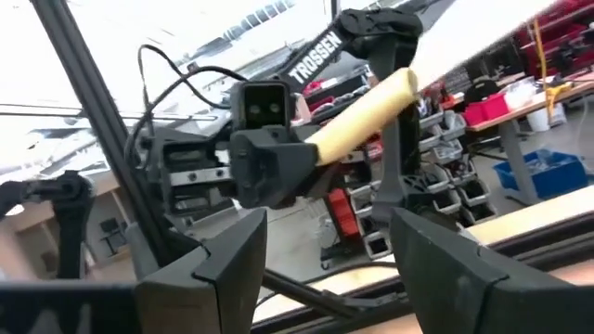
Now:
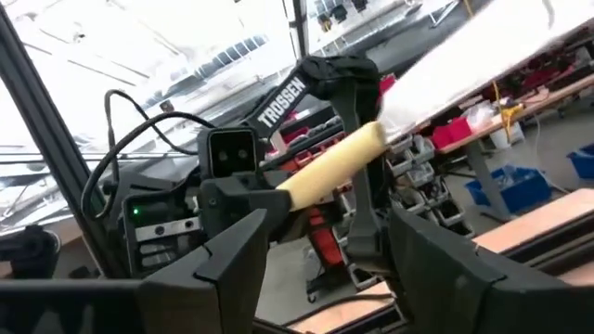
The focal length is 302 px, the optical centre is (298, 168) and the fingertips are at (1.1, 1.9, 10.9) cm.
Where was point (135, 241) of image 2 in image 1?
[170, 185]
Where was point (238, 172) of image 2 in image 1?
[269, 125]
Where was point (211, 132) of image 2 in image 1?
[244, 84]
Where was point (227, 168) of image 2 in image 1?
[258, 122]
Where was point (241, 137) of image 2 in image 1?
[273, 91]
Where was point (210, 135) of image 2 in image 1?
[243, 88]
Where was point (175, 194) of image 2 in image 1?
[207, 146]
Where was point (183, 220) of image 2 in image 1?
[214, 169]
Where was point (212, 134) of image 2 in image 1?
[245, 86]
